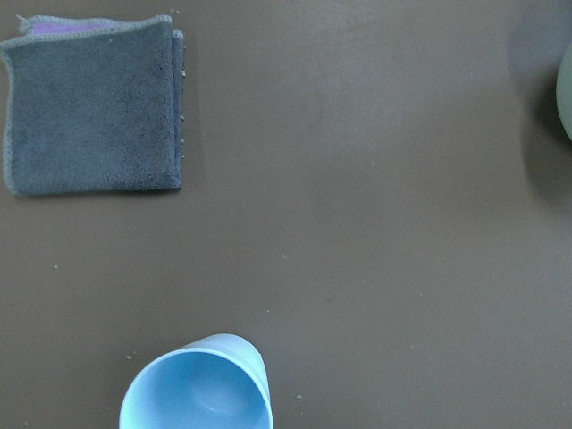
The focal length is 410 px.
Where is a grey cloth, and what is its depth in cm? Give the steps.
Pixel: (94, 121)
Opposite edges: (8, 106), (180, 103)
Size in the image = √((180 - 8)² + (106 - 103)²) = 172 px
Physical size ≈ 12.6 cm
Depth = focal length · physical size / size in the image = 410 · 12.6 / 172 = 30.0 cm
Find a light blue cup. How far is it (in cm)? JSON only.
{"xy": [209, 383], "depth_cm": 28.8}
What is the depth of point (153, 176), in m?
0.288
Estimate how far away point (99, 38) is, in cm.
30.1
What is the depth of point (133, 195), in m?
0.301
